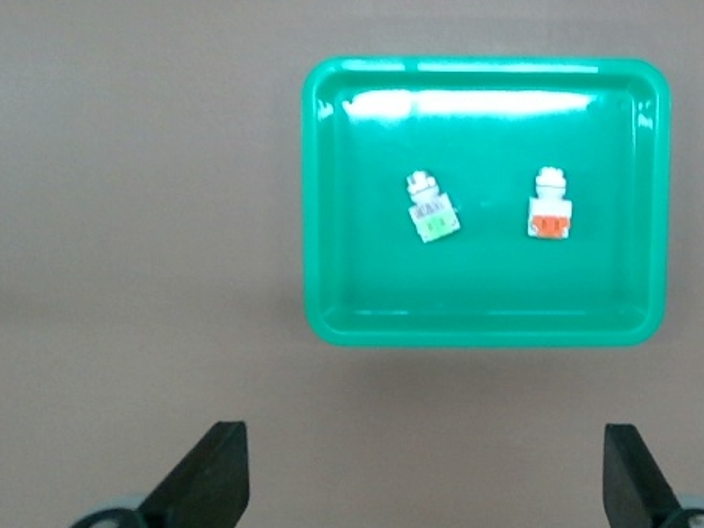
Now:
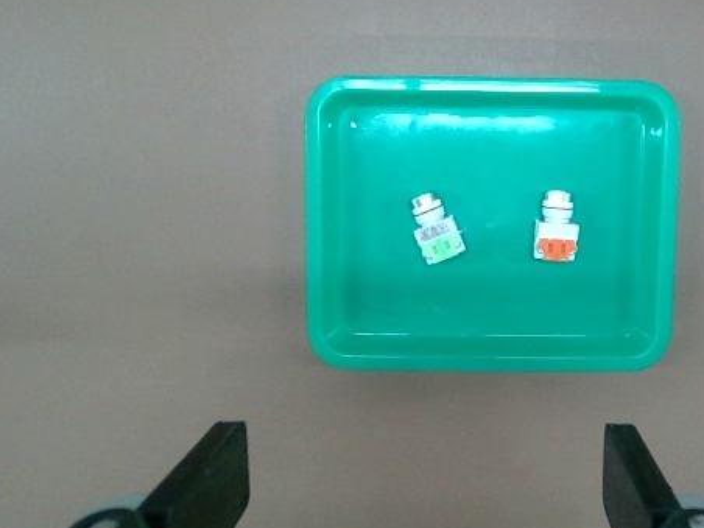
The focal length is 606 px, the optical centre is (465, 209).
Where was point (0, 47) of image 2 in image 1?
[2, 32]
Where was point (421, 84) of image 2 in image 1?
[416, 65]
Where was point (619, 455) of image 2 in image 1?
on the gripper
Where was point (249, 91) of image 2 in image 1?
[247, 73]
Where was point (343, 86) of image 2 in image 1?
[338, 67]
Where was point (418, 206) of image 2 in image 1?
[412, 183]
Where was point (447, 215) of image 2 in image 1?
[442, 193]
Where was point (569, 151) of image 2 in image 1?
[562, 130]
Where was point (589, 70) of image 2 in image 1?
[581, 50]
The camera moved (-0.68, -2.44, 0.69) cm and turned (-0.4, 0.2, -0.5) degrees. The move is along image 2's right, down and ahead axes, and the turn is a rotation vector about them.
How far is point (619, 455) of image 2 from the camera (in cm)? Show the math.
Match in image 1: it moves with the camera, so can't triangulate
Depth by eye ≈ 13.3 cm
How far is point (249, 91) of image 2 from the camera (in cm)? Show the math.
Match in image 1: (247, 73)
Lens distortion: small
Corrected for the turn = (247, 73) rotated by (0.4, -0.2, 0.5) degrees = (245, 66)
Parallax in y = 66 − 91 = -25 px
Pixels from centre = 66 − 209 = -143 px
Depth = (focal length × move down − pixels from centre × move ahead) ÷ parallax = (606 × (-2.44) − (-143) × 0.69) ÷ (-25) = (-1478.64 − (-98.67)) ÷ (-25) = -1379.97 ÷ (-25) = 55.2 cm
